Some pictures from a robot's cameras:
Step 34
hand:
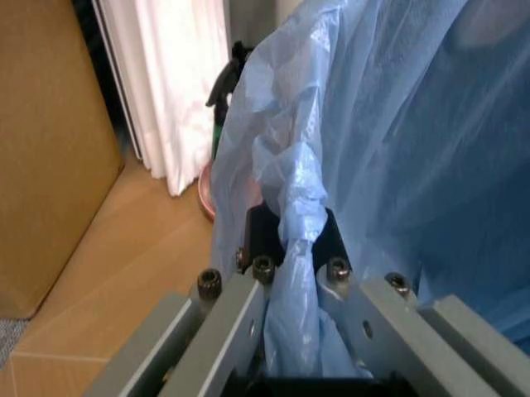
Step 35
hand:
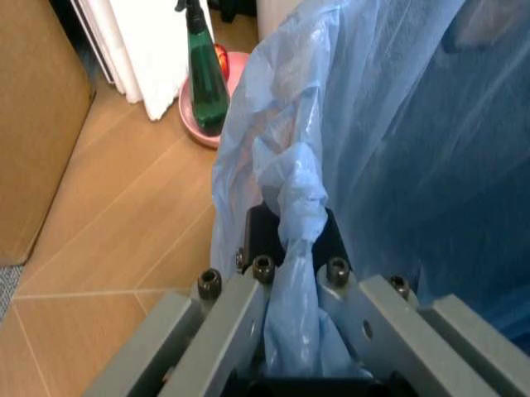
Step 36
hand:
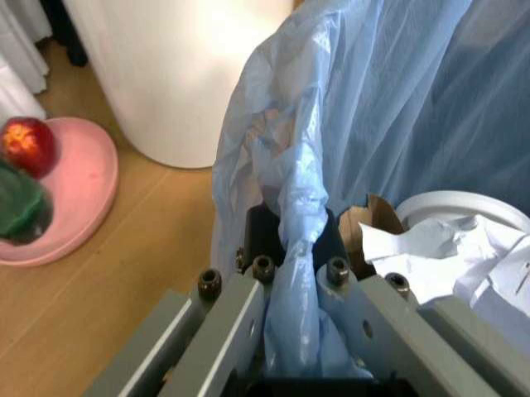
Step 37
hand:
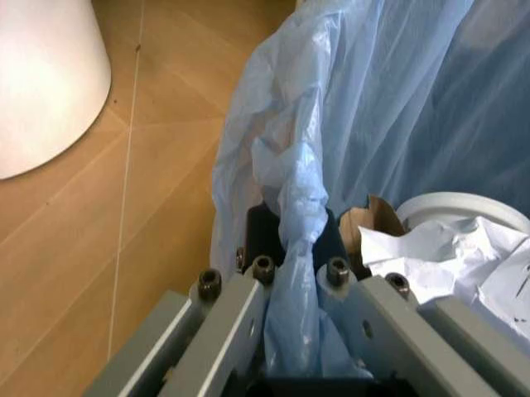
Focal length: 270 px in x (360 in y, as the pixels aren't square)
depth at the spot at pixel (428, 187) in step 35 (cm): 22
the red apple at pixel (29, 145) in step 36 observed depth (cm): 40
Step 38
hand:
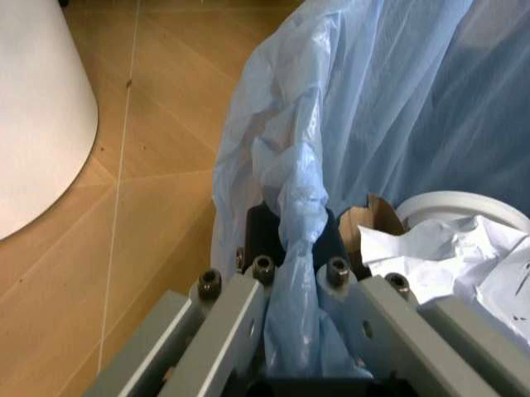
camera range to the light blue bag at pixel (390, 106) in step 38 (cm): 19
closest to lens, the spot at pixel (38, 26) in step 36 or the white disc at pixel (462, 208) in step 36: white disc at pixel (462, 208) in step 36
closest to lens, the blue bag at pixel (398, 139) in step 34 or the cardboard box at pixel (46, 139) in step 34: blue bag
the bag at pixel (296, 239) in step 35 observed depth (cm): 10
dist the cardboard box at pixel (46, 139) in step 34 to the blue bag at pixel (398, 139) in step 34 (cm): 54
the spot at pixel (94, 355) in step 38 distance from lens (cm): 36
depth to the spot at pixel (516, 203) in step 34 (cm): 19
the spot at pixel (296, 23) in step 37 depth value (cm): 12
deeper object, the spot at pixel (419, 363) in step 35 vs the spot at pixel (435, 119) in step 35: spot at pixel (435, 119) in step 35
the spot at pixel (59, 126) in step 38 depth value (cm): 41
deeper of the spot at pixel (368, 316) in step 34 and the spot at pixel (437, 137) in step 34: spot at pixel (437, 137) in step 34
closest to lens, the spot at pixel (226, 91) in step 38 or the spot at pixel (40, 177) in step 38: spot at pixel (40, 177) in step 38
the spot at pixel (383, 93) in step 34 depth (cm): 18
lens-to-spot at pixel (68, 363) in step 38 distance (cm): 35
